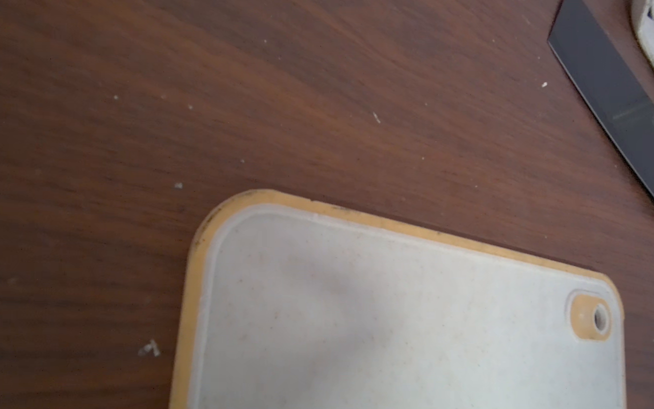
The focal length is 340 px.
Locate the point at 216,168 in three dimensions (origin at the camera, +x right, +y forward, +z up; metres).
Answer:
(-0.038, 0.116, 0.011)

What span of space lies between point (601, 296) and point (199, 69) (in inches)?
9.89

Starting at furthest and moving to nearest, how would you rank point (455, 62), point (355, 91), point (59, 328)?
1. point (455, 62)
2. point (355, 91)
3. point (59, 328)

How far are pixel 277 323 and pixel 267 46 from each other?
0.320 feet

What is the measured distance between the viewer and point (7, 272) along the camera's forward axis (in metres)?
0.085

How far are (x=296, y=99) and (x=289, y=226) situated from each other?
4.9cm

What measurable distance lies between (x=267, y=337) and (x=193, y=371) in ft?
0.081

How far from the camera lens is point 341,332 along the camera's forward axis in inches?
4.73

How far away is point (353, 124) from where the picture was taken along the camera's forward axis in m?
0.148

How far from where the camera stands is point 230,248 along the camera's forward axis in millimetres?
110

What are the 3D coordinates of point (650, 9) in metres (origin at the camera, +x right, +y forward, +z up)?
(0.287, 0.325, 0.161)

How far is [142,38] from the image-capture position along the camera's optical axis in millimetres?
115

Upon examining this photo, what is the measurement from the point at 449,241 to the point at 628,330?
6.94 inches

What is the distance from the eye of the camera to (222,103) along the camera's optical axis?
0.123 meters

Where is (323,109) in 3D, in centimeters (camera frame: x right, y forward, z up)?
(-0.2, 14.2, 3.5)

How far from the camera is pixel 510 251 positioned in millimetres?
173

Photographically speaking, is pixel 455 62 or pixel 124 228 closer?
pixel 124 228

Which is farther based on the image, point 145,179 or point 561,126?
point 561,126

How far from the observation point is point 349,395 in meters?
0.116

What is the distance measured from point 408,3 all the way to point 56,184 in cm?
16.9

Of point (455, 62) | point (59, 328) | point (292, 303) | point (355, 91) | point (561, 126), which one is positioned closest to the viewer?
point (59, 328)

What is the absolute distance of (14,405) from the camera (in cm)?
7.9

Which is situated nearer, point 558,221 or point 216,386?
point 216,386
